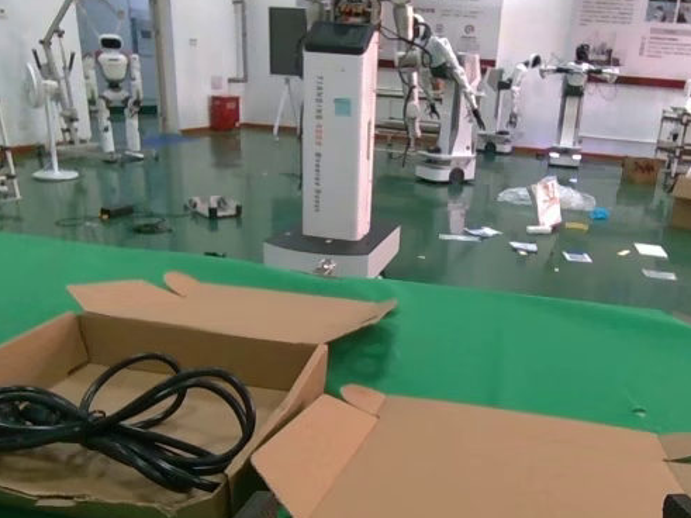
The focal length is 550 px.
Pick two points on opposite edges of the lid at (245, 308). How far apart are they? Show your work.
Physical size ≈ 30.8 cm
Edge pixels: (71, 286), (367, 324)
Apparent size = √((367 - 71)² + (324 - 286)²) = 298 px
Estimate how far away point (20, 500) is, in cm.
32.4
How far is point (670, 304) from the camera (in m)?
2.956
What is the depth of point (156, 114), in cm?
653.2
